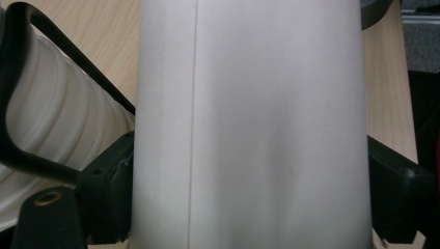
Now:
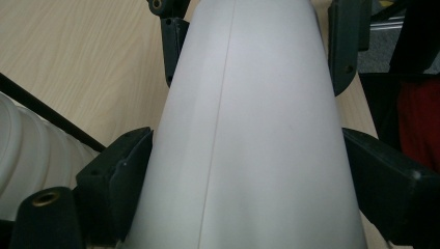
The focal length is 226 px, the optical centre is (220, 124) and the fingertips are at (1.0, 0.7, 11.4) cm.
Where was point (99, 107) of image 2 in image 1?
[131, 68]
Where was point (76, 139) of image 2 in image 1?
[110, 96]
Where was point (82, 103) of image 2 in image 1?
[116, 62]
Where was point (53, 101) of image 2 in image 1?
[89, 56]
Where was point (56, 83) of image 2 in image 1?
[93, 39]
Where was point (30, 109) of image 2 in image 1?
[74, 61]
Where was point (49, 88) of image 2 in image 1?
[86, 43]
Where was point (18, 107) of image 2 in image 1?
[64, 58]
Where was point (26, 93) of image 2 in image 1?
[71, 45]
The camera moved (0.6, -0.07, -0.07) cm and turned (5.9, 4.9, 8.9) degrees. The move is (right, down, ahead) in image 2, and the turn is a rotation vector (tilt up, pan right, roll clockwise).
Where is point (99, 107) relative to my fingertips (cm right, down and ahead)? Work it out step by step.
Match in image 1: (131, 68)
Lens distortion: small
Corrected for the turn = (131, 68) rotated by (-5.9, -4.9, -8.9) degrees = (104, 107)
Shift in x = 104 − 99 = 5 px, too small to triangulate
Depth ≈ 23.4 cm
Right of the camera = (x − centre x) × depth ÷ focal length = (99 − 220) × 23.4 ÷ 226 = -12.5 cm
Down from the camera = (y − centre y) × depth ÷ focal length = (107 − 124) × 23.4 ÷ 226 = -1.8 cm
From the fingertips = (right, down, depth) − fingertips = (-12.5, -1.8, 23.4) − (1.0, 0.7, 11.4) = (-13.5, -2.5, 12.0) cm
Between the fingers? no
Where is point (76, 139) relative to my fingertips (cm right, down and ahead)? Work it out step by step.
Match in image 1: (110, 96)
Lens distortion: small
Corrected for the turn = (110, 96) rotated by (-5.9, -4.9, -8.9) degrees = (84, 138)
Shift in x = 84 − 76 = 8 px, too small to triangulate
Depth ≈ 14.1 cm
Right of the camera = (x − centre x) × depth ÷ focal length = (76 − 220) × 14.1 ÷ 226 = -9.0 cm
Down from the camera = (y − centre y) × depth ÷ focal length = (139 − 124) × 14.1 ÷ 226 = 0.9 cm
From the fingertips = (right, down, depth) − fingertips = (-9.0, 0.9, 14.1) − (1.0, 0.7, 11.4) = (-10.0, 0.2, 2.7) cm
Between the fingers? no
